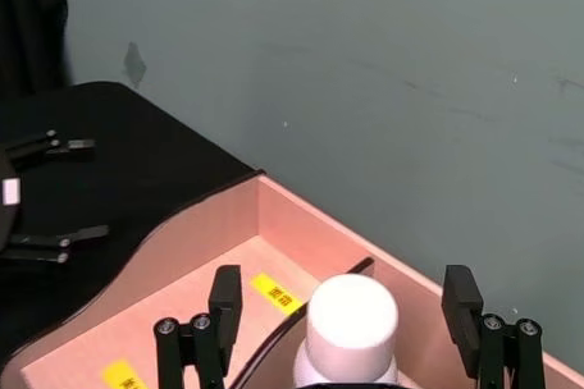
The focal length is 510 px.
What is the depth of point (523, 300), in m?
0.422
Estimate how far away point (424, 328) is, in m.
0.292
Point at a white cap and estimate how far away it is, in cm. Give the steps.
Position in the image: (352, 310)
Opposite edges: (308, 326), (395, 330)
Apparent size = sqrt((395 - 308)**2 + (330 - 326)**2) = 87 px
Real size ~ 3.3 cm
Depth = focal length * real size / apparent size = 510 * 3.3 / 87 = 19.3 cm
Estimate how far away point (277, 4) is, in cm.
51.8
